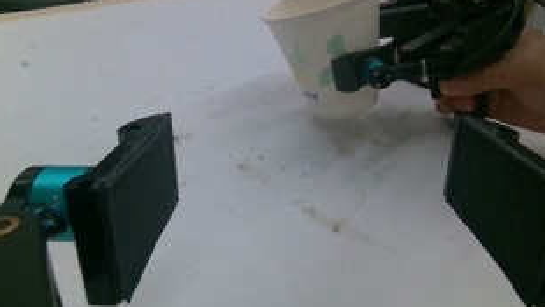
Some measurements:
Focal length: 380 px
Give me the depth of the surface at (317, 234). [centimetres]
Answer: 20.9 centimeters
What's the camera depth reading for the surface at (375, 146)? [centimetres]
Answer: 28.3 centimeters
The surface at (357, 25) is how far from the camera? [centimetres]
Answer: 23.6 centimeters
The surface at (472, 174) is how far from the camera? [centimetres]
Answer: 9.5 centimeters
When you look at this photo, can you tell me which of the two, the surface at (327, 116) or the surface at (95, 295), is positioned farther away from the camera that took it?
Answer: The surface at (327, 116)
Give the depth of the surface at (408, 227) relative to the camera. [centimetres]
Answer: 22.2 centimeters
